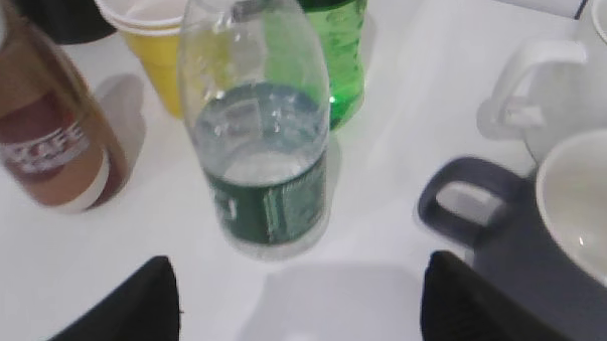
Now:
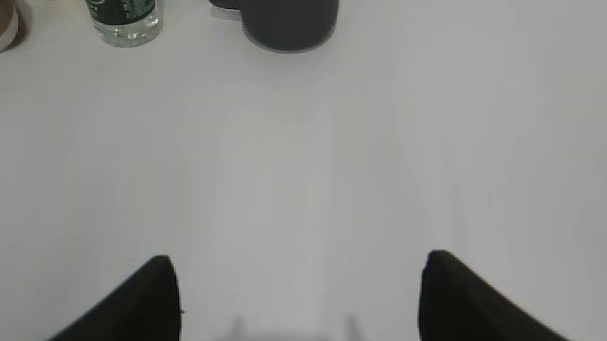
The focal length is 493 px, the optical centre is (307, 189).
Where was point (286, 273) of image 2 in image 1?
out of view
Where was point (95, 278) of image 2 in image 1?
out of view
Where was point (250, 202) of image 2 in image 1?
out of view
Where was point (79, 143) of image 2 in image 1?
out of view
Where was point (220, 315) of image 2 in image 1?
out of view
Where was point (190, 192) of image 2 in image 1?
out of view
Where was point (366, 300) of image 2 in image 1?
out of view
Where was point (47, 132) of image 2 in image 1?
out of view
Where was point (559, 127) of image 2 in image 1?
out of view
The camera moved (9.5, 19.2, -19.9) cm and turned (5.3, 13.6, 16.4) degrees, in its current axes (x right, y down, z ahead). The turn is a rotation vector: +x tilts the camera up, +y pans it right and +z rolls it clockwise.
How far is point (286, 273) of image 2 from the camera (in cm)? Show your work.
In image 1: out of view, so can't triangulate
Depth ≈ 30.9 cm
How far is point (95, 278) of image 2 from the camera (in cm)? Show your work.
In image 1: out of view, so can't triangulate
Depth ≈ 31.1 cm
